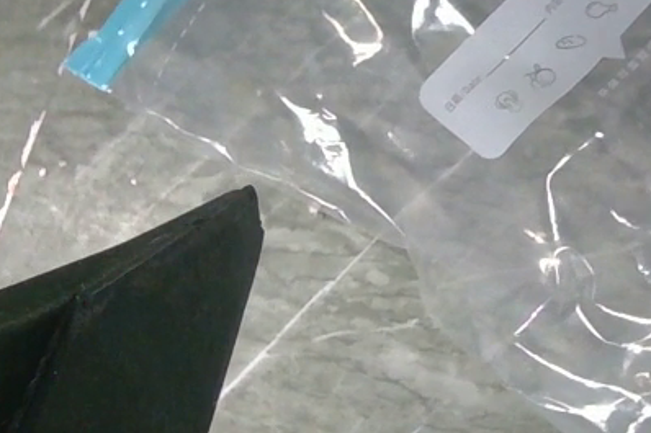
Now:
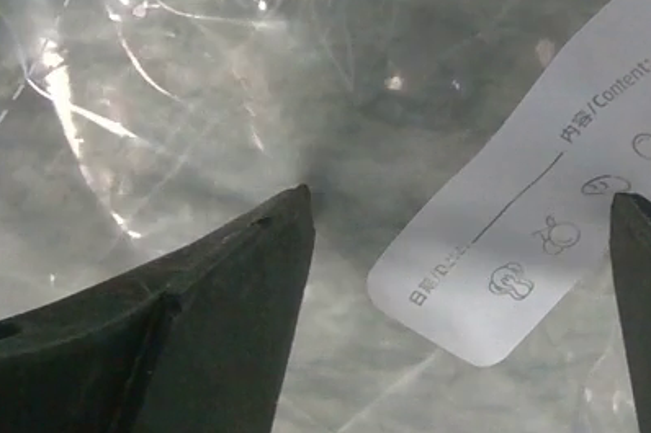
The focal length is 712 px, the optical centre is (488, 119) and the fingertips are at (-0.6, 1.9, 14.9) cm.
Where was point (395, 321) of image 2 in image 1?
[435, 119]
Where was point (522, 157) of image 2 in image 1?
[517, 22]
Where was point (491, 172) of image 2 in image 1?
[496, 34]
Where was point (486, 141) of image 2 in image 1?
[497, 18]
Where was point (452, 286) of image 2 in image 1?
[471, 102]
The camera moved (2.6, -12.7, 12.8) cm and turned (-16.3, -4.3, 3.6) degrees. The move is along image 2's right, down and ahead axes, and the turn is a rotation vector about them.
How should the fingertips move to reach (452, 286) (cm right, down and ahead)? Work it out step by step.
Match in image 1: (471, 102)
Lens distortion: small
Without the rotation = (471, 102) rotated by (16.3, 4.3, -3.6) degrees = (518, -108)
Parallax in y = -108 - 286 = -394 px
Pixels from centre = -108 - 119 = -227 px
Depth = (focal length × move down - pixels from centre × move ahead) / parallax = (712 × (-12.7) - (-227) × 12.8) / (-394) = (-9042.4 - (-2905.6)) / (-394) = -6136.8 / (-394) = 15.6 cm
Right of the camera = (x - centre x) × depth / focal length = (452 - 488) × 15.6 / 712 = -0.8 cm
Down from the camera = (y - centre y) × depth / focal length = (286 - 119) × 15.6 / 712 = 3.7 cm
From the fingertips = (right, down, depth) - fingertips = (-0.8, 3.7, 15.6) - (-0.6, 1.9, 14.9) = (-0.2, 1.8, 0.7) cm
Would the fingertips close on that exact spot? maybe
